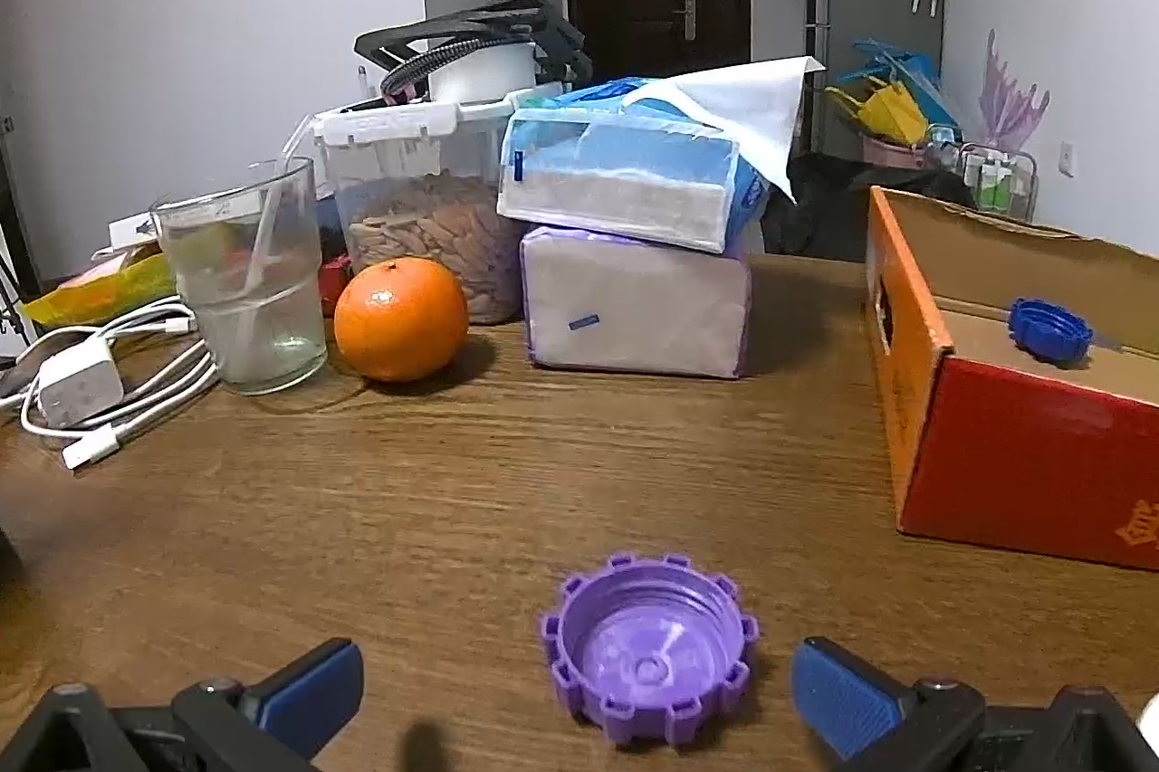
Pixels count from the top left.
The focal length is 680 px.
Is the width of the purple ridged cap at <648, 660> shorter than 3 centimeters? True or false?
false
Someone wants to drag the purple ridged cap at <648, 660> to the blue cap at <1048, 329>. Do they drag it right or left in the picture?
right
Toward the purple ridged cap at <648, 660>: does the blue cap at <1048, 329> go closer to the camera or farther from the camera?
closer
To put the purple ridged cap at <648, 660> at the blue cap at <1048, 329>, which way in the frame must it move? Answer with up or down.
up
